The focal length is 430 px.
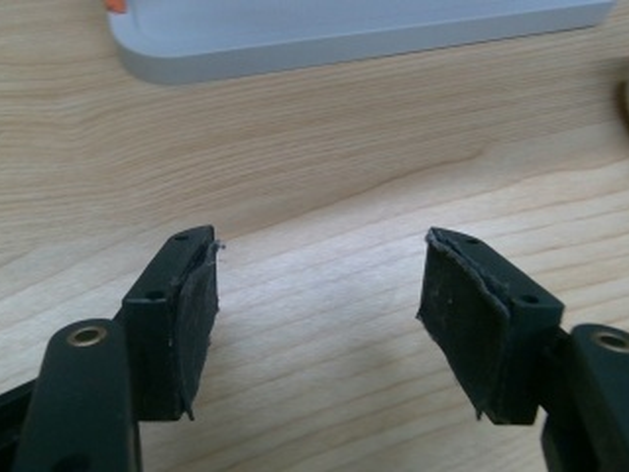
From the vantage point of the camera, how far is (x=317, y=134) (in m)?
0.16

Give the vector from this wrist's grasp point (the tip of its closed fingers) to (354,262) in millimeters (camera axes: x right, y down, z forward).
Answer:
(12, 1, 19)

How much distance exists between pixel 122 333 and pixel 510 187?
0.14m

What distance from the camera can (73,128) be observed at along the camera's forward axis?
14.1cm

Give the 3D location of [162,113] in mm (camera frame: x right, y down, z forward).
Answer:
(-56, -45, 151)

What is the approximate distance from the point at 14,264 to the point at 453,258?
0.382 ft

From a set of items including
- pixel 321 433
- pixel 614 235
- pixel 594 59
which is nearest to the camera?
pixel 321 433

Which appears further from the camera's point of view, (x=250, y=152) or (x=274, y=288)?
(x=250, y=152)

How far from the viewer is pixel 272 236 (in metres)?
0.13

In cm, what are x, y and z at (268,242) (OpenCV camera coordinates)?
(-1.5, 0.2, 13.1)

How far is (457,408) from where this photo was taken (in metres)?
0.12

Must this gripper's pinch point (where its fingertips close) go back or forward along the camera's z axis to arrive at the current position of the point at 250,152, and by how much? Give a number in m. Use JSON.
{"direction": "forward", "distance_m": 0.034}

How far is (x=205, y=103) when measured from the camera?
0.515 feet

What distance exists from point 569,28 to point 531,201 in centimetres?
11.7

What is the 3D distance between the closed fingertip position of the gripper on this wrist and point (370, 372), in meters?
0.03

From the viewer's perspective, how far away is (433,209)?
14.8 centimetres

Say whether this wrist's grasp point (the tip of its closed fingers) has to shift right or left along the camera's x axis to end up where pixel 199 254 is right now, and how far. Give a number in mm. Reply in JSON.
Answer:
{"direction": "left", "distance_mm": 24}

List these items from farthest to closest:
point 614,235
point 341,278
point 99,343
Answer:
1. point 614,235
2. point 341,278
3. point 99,343

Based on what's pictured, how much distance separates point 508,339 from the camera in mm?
73

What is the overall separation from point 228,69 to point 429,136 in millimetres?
81

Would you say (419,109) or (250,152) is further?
(419,109)

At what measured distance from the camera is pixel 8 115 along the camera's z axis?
0.14 m

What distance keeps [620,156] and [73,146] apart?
203mm

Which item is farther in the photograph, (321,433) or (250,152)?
(250,152)

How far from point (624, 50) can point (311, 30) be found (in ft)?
0.50

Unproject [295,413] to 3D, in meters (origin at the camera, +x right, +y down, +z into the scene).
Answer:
(-0.005, 0.045, 0.108)

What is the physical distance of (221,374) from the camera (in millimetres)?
109
